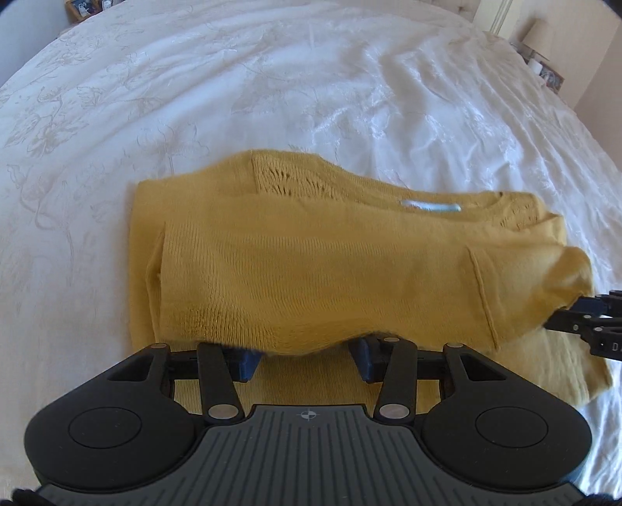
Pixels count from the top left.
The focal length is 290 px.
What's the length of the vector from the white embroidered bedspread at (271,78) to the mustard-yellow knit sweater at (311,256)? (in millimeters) 250 mm
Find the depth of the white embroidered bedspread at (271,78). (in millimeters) 287 mm
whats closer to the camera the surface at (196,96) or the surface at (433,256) the surface at (433,256)
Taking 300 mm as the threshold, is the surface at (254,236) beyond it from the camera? no
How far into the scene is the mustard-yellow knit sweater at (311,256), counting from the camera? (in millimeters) 156 mm
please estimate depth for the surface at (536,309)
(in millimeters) 177 mm
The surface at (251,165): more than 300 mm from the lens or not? no
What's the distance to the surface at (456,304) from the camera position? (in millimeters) 167 mm
